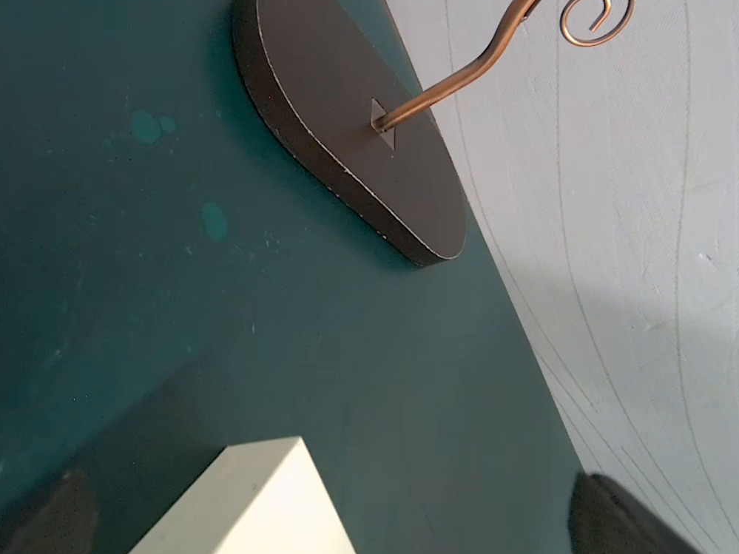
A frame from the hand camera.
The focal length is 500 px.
Input: In the wrist cam, what up/down offset separates the end effector's pointing axis from the jewelry stand at pixel x=345, y=115?
Output: up by 15 mm
Input: Estimate how far the jewelry stand at pixel x=345, y=115 sits to the left or right of the gripper tips.
Output: right by 5 mm
Input: How far forward along the gripper's pointing direction does the jewelry stand at pixel x=345, y=115 sit relative to the gripper's fingertips?
A. 209 mm
B. 417 mm
C. 295 mm
Output: A
